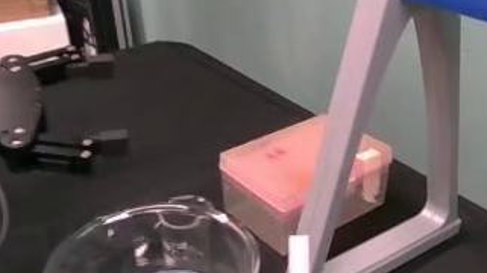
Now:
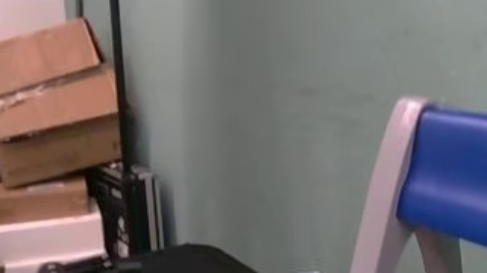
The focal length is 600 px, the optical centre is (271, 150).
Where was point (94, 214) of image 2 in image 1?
[57, 16]
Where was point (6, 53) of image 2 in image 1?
out of view
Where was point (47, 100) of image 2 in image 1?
out of view
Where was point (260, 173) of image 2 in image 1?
out of view
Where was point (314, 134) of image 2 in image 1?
out of view
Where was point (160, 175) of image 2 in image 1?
out of view
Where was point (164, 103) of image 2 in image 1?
out of view
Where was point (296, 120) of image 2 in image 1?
out of view
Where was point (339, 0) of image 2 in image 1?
out of view
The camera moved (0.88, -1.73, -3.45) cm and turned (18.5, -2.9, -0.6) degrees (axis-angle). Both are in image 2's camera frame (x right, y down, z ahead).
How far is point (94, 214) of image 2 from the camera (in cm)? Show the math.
In image 1: (57, 16)
Lens distortion: small
Without the rotation = (57, 16) rotated by (-18.5, 2.9, 0.6) degrees = (95, 211)
Disparity in y = 211 − 214 = -3 px, too small to triangulate
Depth by eye ≈ 179.2 cm
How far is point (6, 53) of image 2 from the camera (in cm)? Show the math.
In image 1: out of view, so can't triangulate
Depth by eye ≈ 175.3 cm
